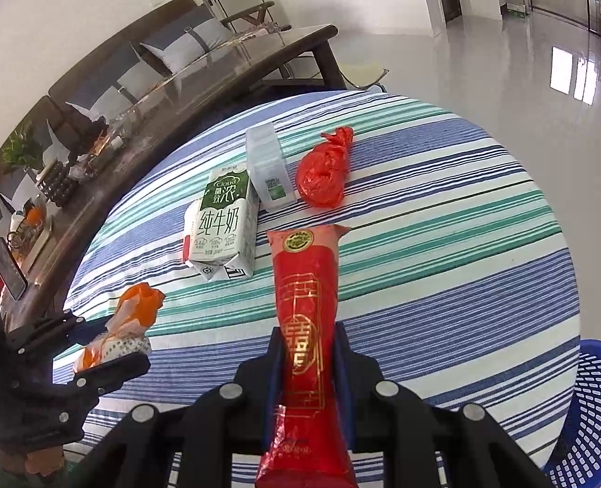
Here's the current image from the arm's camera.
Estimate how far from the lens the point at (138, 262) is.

Roughly 32.8 cm from the viewpoint.

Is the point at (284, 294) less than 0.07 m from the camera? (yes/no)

No.

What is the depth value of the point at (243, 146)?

Around 39.4 cm.

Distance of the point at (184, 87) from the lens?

Estimated at 76.5 cm.

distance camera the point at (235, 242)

Estimated at 22.2 cm.

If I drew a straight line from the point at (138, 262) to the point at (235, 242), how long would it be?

Best guess: 19.2 cm.

